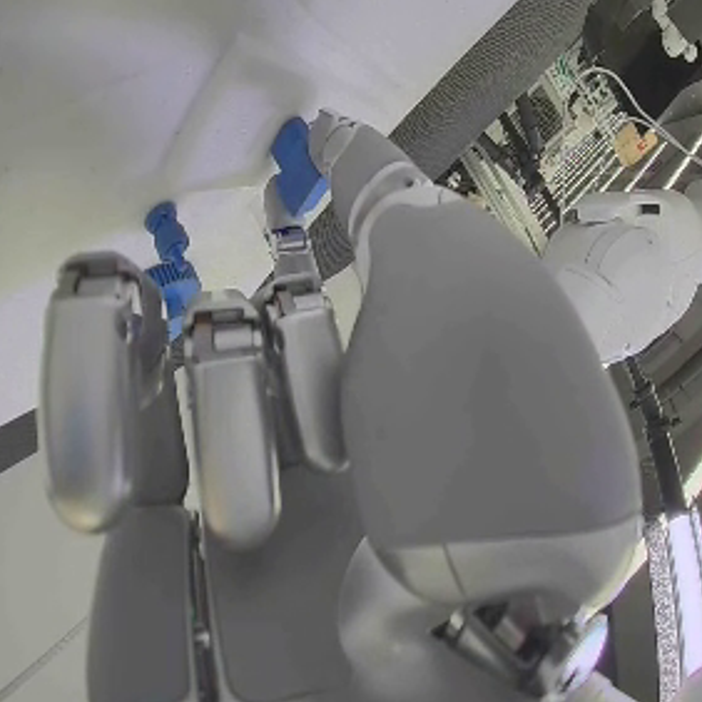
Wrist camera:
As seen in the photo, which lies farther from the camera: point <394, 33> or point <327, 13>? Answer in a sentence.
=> That's point <394, 33>.
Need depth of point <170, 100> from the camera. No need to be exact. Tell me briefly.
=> Around 80mm.
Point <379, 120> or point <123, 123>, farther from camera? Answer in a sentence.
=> Point <379, 120> is the more distant one.
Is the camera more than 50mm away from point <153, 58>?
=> yes
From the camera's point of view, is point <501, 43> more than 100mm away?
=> yes
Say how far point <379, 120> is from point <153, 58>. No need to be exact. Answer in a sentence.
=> It's about 149mm.
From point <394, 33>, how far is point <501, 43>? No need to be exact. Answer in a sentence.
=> That's roughly 183mm.
